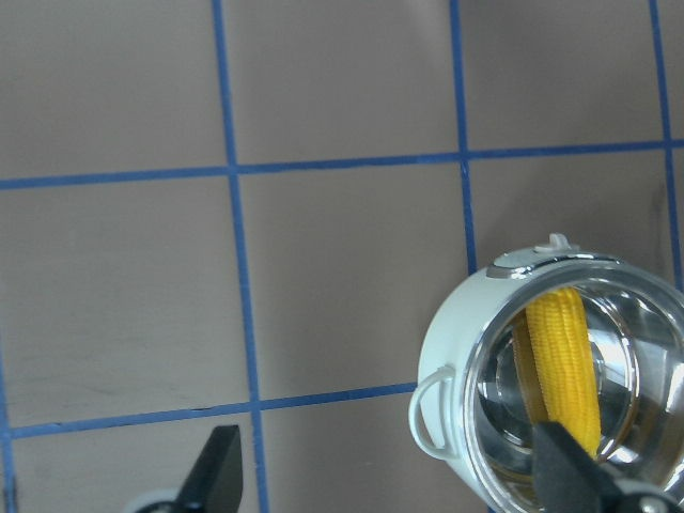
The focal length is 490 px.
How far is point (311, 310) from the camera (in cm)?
51.2
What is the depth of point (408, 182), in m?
0.53
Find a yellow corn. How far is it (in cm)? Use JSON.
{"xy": [557, 320], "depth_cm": 44.4}
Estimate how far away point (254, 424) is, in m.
0.50
